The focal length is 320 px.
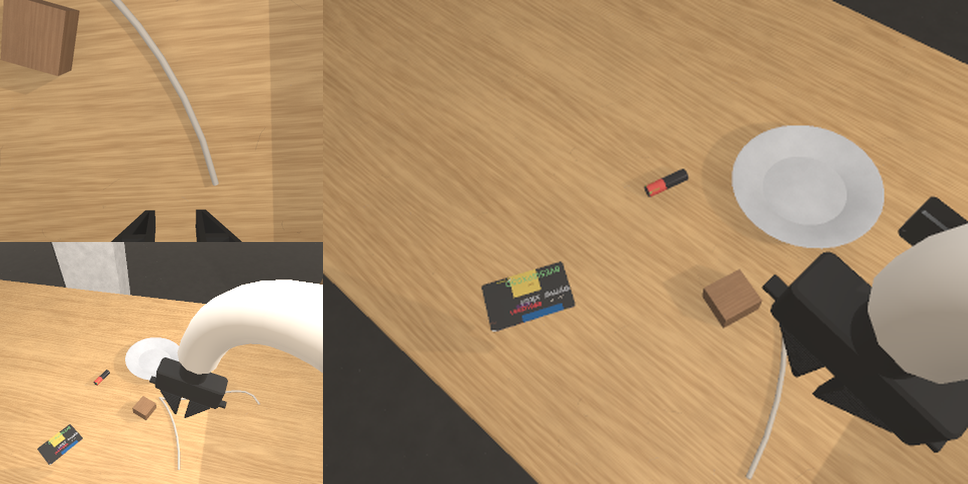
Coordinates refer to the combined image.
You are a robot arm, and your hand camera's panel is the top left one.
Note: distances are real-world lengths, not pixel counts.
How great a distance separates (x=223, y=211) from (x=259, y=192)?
1.33 inches

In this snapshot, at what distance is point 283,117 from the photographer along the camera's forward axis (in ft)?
0.74

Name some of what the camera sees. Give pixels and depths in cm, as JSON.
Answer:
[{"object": "block", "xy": [38, 34], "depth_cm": 21.2}]

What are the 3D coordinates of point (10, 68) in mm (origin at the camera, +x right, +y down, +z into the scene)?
(-111, -38, 246)

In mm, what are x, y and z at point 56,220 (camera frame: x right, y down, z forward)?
(-91, 87, 287)

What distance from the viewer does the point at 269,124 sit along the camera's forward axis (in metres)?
0.23

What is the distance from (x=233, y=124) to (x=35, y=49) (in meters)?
0.14

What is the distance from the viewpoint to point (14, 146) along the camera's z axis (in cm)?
26.8

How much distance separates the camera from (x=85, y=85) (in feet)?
0.79

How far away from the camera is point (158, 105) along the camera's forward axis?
0.777ft

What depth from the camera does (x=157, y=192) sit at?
26.1 centimetres

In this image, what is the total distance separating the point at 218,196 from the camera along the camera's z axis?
0.832 ft

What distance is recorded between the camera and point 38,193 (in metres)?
0.28
